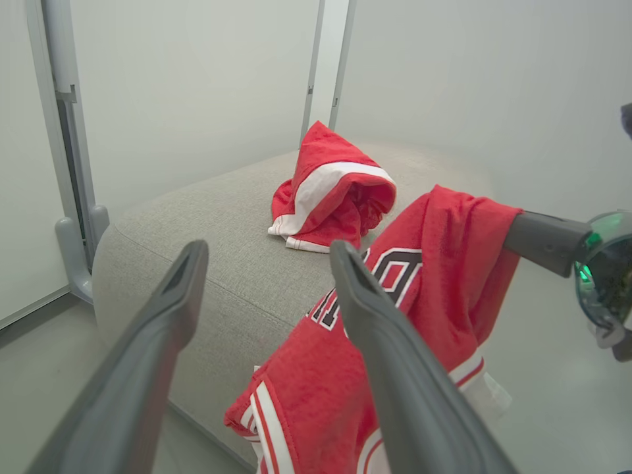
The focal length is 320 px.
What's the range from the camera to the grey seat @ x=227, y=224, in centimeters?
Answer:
Around 43.6 centimeters.
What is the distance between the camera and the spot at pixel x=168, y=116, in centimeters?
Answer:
Around 77.2 centimeters.
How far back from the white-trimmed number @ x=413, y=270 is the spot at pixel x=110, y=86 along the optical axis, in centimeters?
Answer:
Around 42.2 centimeters.
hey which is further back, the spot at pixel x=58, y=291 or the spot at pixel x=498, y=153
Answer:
The spot at pixel x=498, y=153.
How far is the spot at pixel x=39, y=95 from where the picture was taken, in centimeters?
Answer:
Around 49.4 centimeters.
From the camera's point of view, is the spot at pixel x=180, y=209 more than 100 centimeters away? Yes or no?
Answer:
No.
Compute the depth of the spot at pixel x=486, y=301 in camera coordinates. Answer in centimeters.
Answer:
Around 18.8 centimeters.
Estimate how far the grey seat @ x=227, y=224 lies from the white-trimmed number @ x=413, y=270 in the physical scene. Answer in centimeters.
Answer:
Around 30.8 centimeters.
